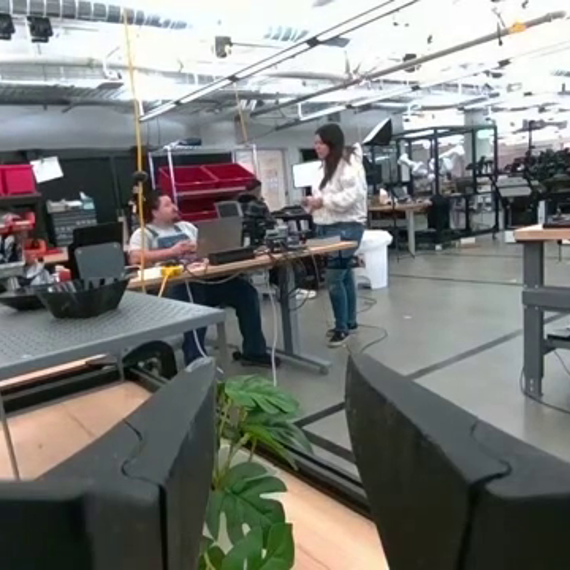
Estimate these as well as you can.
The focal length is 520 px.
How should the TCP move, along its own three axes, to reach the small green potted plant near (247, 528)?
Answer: 0.4 centimeters right, 20.2 centimeters down and 15.7 centimeters forward.
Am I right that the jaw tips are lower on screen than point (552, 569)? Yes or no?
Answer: No.
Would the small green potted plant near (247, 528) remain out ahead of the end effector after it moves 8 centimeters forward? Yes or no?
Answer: Yes.
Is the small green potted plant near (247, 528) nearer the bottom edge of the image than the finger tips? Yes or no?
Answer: Yes.
